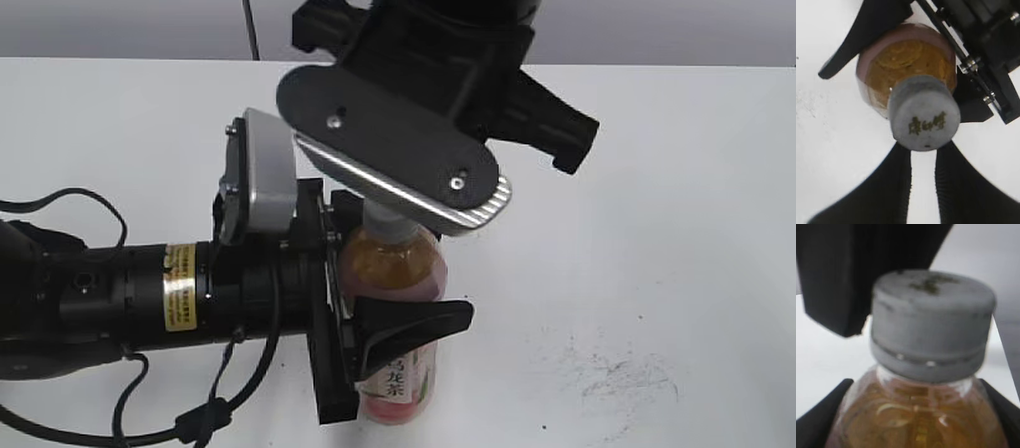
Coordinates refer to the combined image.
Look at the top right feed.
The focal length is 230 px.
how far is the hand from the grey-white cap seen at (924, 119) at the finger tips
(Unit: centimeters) ~3.7 cm
